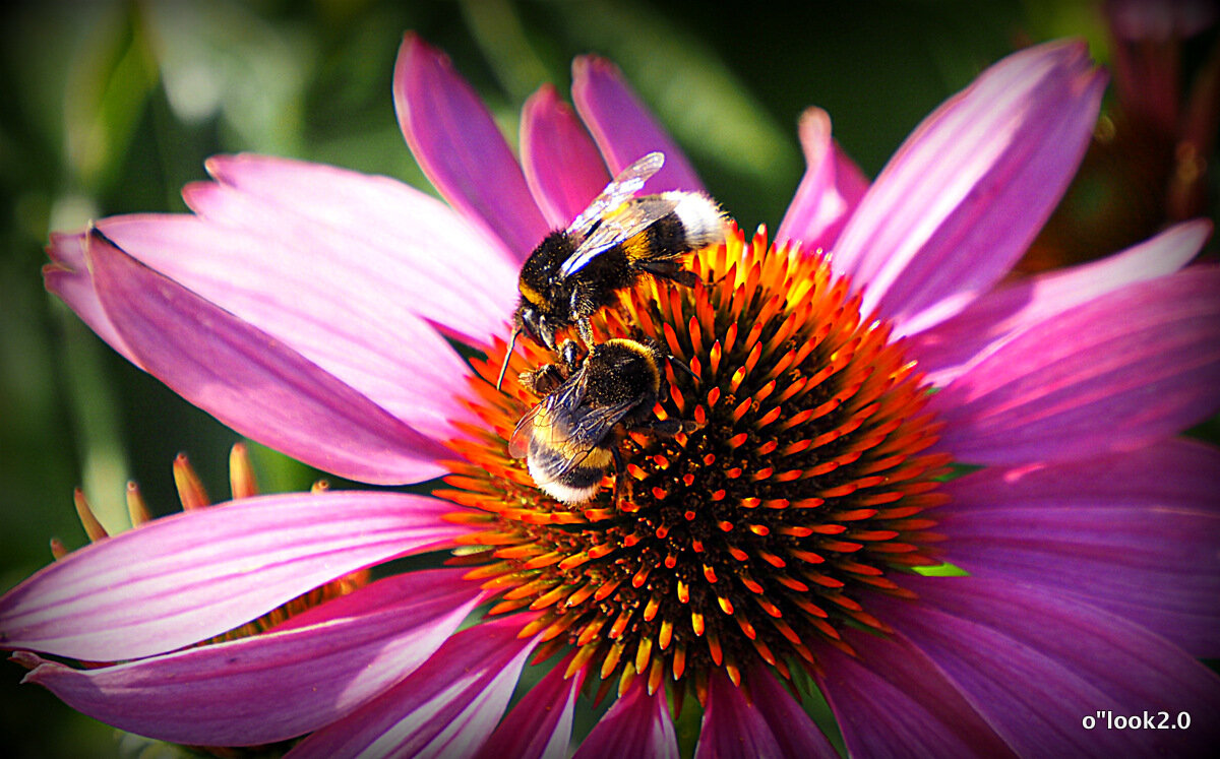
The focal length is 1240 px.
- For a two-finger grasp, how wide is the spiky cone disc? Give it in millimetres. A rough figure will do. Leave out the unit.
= 35
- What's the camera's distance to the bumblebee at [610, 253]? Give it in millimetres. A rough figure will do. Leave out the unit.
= 89
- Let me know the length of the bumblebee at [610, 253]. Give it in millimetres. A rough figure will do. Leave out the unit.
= 20
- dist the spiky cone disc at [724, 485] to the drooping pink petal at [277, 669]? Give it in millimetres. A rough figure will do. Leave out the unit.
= 32
